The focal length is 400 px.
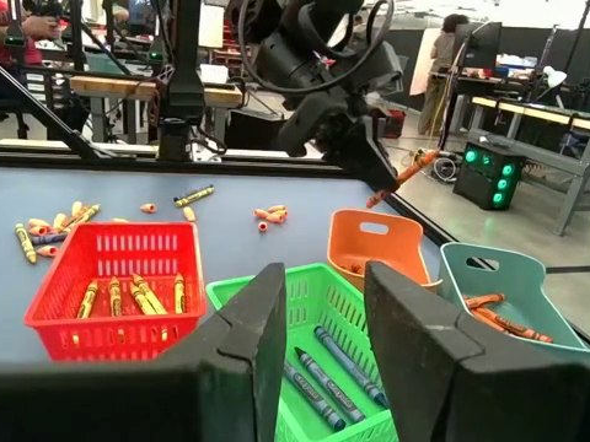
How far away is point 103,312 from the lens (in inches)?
13.33

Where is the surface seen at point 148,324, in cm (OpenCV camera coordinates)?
(-9.7, 6.9, 26.0)

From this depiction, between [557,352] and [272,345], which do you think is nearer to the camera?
[272,345]

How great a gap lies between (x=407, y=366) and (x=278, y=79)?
15.03 inches

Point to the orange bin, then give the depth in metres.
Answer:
(377, 249), 0.484 metres

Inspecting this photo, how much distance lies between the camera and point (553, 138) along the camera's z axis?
3504mm

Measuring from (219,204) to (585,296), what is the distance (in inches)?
104.37

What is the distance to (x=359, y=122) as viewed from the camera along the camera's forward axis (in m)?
0.38

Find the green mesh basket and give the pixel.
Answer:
[317,350]

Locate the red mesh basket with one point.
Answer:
(116, 285)

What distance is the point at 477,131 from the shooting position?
3.81 m

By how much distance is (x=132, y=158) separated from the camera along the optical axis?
0.70 metres

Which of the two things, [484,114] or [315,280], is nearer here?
[315,280]

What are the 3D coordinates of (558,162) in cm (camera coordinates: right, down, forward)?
(213.2, -47.3, 326.0)

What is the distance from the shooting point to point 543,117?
3.15 m

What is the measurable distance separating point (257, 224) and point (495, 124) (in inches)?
152.63

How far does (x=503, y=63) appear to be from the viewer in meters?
4.37

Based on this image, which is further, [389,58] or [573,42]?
[573,42]

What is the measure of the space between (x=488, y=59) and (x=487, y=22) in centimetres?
35.6

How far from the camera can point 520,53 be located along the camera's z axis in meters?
4.50
